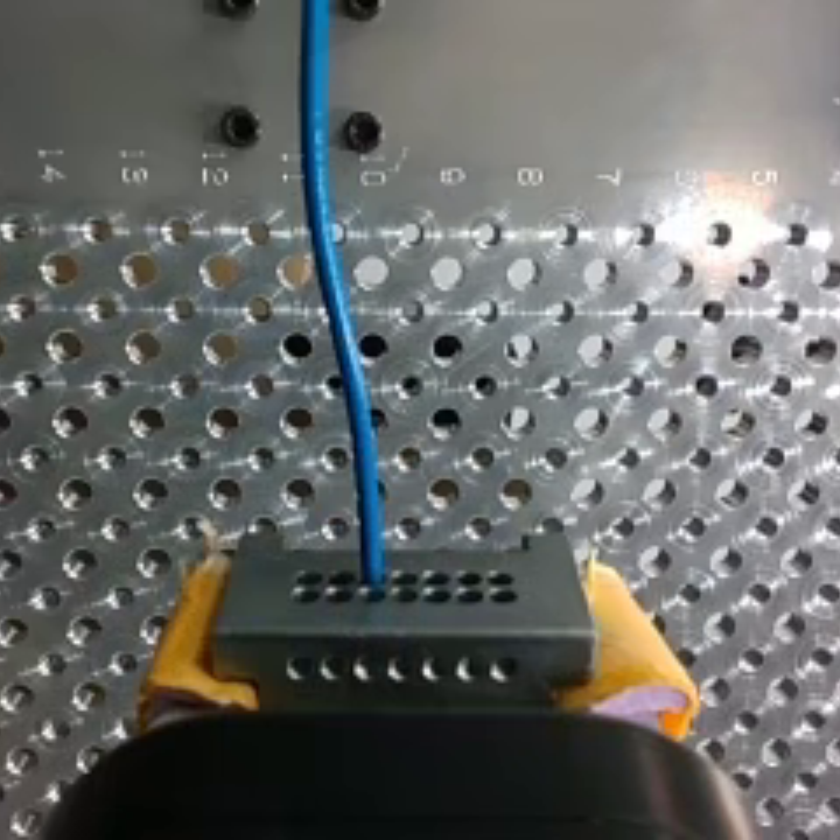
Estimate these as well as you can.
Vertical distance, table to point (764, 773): 0 in
